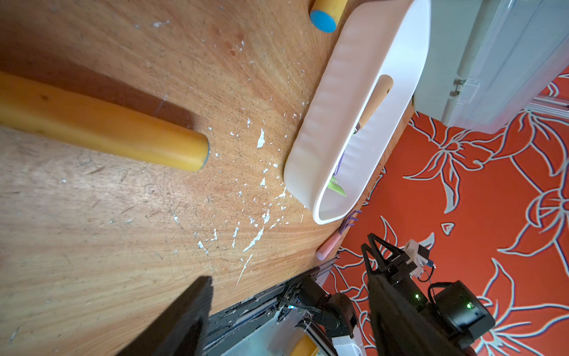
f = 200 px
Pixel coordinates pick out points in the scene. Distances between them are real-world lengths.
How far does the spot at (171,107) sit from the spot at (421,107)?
About 26.5 in
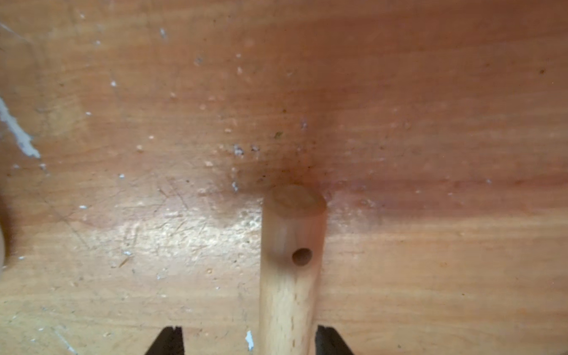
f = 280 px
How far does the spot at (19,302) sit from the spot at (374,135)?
About 7.6 in
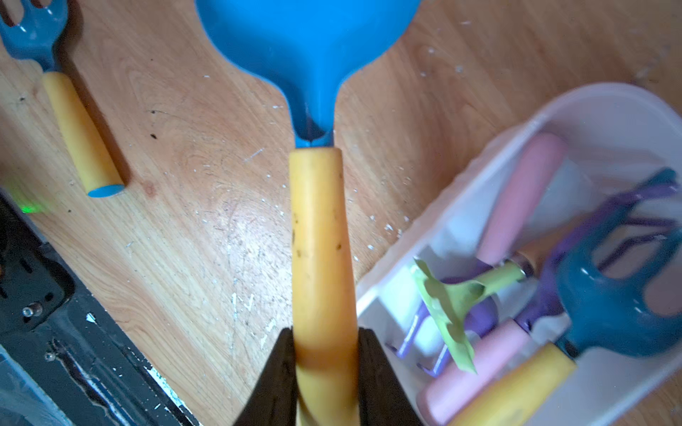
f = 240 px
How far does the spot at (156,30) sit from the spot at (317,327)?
About 10.6 in
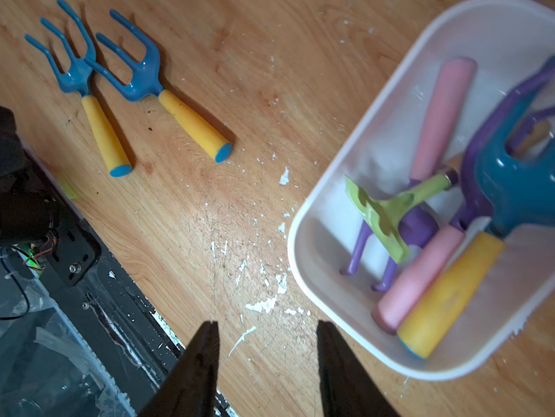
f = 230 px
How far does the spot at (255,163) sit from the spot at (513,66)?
About 9.5 in
